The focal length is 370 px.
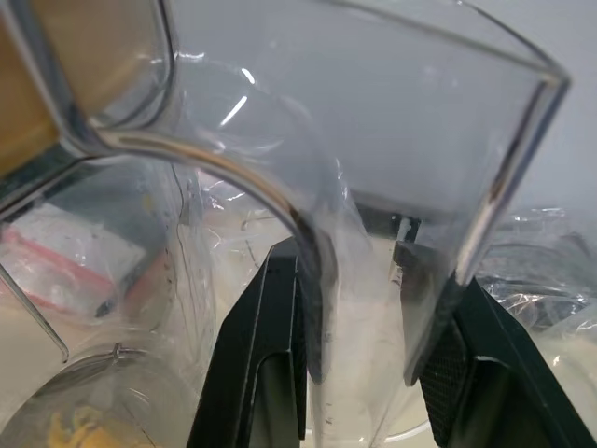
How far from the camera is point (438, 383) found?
6.5 centimetres

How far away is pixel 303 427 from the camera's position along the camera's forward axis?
8.7cm
